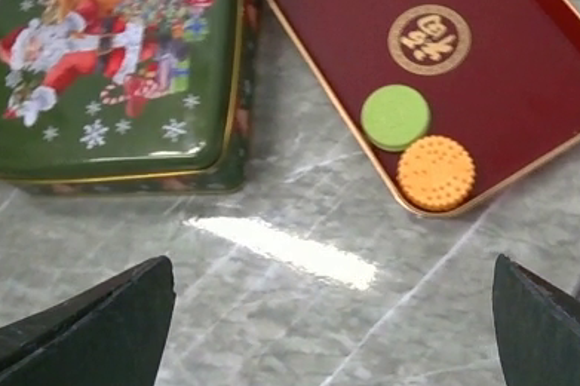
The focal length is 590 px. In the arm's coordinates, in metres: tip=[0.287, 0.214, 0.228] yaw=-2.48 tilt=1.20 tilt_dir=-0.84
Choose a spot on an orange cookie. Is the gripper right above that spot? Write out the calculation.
Orange cookie: pixel (435, 168)
Where the gripper would land: (399, 343)
Gap right in the picture ≈ 0.026 m
Gap up in the picture ≈ 0.107 m
Picture right, in the arm's axes = (cos(yaw), sin(yaw)) = (cos(-2.48), sin(-2.48)) = (-0.789, -0.614)
Picture up, in the arm's axes = (-sin(yaw), cos(yaw)) = (0.614, -0.789)
Move = gap right × picture right + gap up × picture up = 0.026 × (-0.789, -0.614) + 0.107 × (0.614, -0.789) = (0.045, -0.100) m
Goal = tip + move = (0.287, 0.214) + (0.045, -0.100) = (0.332, 0.114) m
Distance to move = √(0.045² + (-0.100)²) = 0.110 m
Lined up (within 0.02 m)? 0.110 ≥ 0.02, so no
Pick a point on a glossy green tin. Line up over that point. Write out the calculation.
Glossy green tin: pixel (116, 85)
Where the gripper would land: (399, 343)
Gap right in the picture ≈ -0.166 m
Gap up in the picture ≈ 0.151 m
Picture right, in the arm's axes = (cos(yaw), sin(yaw)) = (cos(-2.48), sin(-2.48)) = (-0.789, -0.614)
Picture up, in the arm's axes = (-sin(yaw), cos(yaw)) = (0.614, -0.789)
Move = gap right × picture right + gap up × picture up = -0.166 × (-0.789, -0.614) + 0.151 × (0.614, -0.789) = (0.224, -0.017) m
Goal = tip + move = (0.287, 0.214) + (0.224, -0.017) = (0.511, 0.197) m
Distance to move = √(0.224² + (-0.017)²) = 0.225 m
Lined up before moving (within 0.02 m)? 0.225 ≥ 0.02, so no
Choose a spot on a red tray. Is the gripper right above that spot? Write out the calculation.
Red tray: pixel (527, 82)
Where the gripper would land: (399, 343)
Gap right in the picture ≈ 0.089 m
Gap up in the picture ≈ 0.170 m
Picture right, in the arm's axes = (cos(yaw), sin(yaw)) = (cos(-2.48), sin(-2.48)) = (-0.789, -0.614)
Picture up, in the arm's axes = (-sin(yaw), cos(yaw)) = (0.614, -0.789)
Move = gap right × picture right + gap up × picture up = 0.089 × (-0.789, -0.614) + 0.170 × (0.614, -0.789) = (0.034, -0.189) m
Goal = tip + move = (0.287, 0.214) + (0.034, -0.189) = (0.321, 0.025) m
Distance to move = √(0.034² + (-0.189)²) = 0.192 m
Lined up (within 0.02 m)? 0.192 ≥ 0.02, so no
